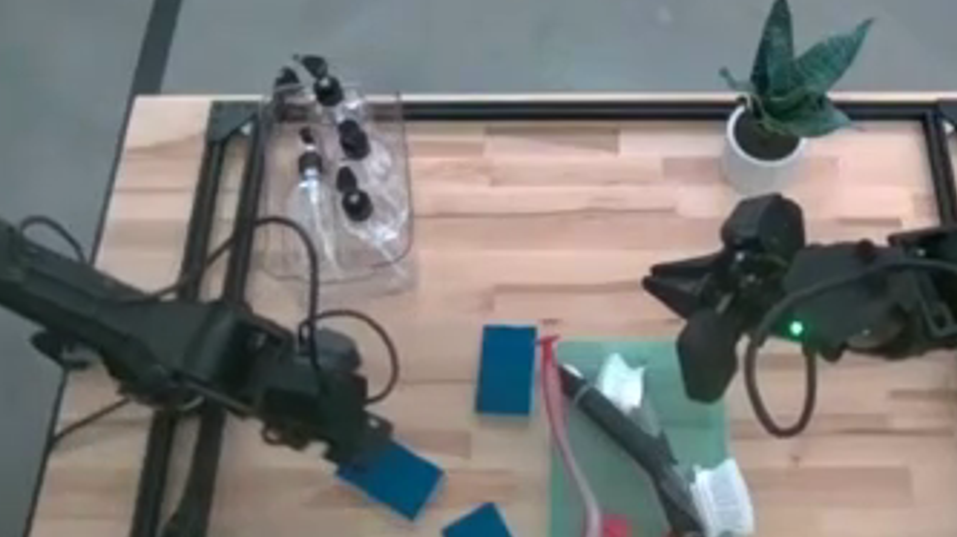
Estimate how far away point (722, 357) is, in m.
0.637
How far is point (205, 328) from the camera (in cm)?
76.2
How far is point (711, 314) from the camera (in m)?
0.641
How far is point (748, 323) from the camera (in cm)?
67.5
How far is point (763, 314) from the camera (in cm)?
66.4
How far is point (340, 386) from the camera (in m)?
0.800
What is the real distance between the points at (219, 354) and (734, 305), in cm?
42.5
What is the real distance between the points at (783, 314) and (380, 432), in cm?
42.4
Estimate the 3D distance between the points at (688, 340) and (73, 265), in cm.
49.0
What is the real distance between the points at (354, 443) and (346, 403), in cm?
8.5
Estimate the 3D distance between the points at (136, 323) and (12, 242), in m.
0.109
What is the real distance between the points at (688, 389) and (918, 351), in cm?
16.3
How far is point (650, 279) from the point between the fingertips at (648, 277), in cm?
1.5
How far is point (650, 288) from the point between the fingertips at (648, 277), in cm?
1.5
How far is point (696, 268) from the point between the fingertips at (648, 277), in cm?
4.2
